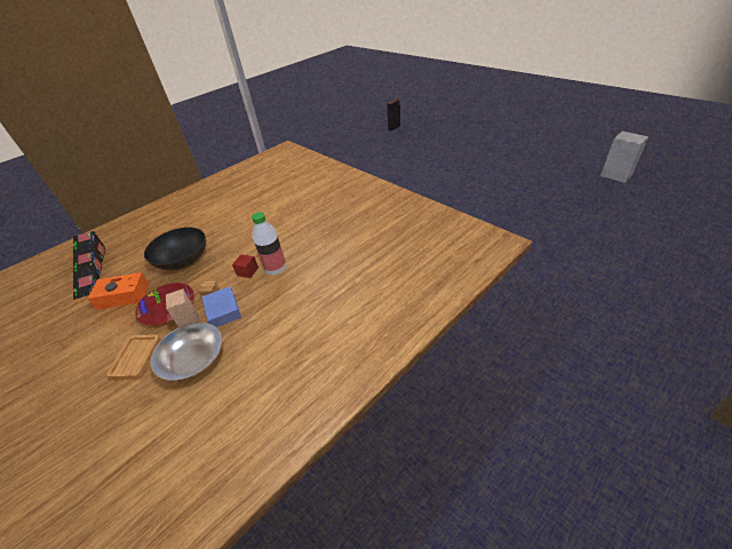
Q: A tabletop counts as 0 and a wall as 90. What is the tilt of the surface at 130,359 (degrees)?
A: 0
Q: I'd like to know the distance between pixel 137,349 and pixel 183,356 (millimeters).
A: 114
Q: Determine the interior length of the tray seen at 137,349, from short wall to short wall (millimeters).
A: 92
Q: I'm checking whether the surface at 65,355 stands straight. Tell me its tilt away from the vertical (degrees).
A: 90
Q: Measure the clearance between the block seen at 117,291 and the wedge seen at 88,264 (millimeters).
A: 25
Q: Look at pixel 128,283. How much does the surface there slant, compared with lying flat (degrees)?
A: 1
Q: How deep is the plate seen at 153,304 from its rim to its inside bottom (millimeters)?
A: 11
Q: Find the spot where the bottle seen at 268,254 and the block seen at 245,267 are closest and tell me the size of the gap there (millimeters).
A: 16
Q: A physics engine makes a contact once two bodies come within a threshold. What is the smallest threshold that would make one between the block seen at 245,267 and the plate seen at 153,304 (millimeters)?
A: 109
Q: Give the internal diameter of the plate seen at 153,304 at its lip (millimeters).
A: 134
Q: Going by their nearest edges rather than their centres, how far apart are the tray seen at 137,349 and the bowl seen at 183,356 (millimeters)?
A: 27
